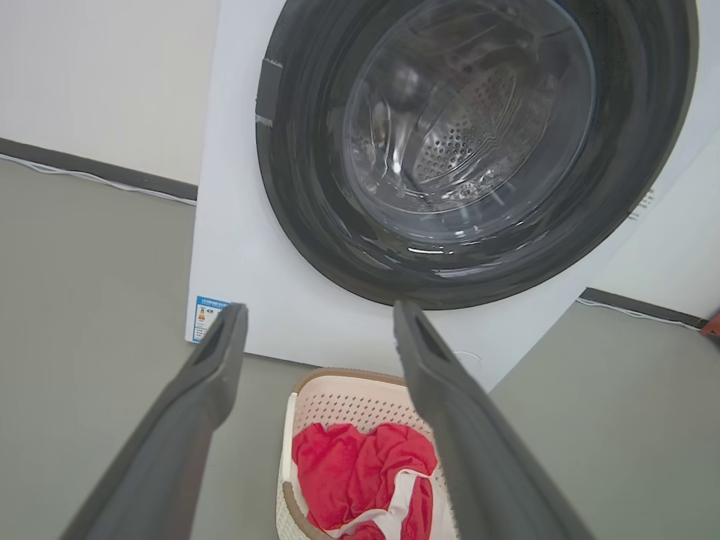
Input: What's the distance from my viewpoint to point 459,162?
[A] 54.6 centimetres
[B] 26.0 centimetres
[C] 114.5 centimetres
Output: A
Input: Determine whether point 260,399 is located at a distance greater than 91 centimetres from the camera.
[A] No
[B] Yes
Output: A
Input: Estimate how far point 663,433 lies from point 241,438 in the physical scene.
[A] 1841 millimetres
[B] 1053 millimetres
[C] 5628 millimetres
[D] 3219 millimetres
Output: B
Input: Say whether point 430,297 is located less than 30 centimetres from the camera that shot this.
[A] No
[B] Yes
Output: A
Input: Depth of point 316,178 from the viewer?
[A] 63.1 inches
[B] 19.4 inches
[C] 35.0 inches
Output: B
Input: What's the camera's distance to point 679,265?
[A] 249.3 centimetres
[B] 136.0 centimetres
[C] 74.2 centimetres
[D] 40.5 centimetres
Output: B
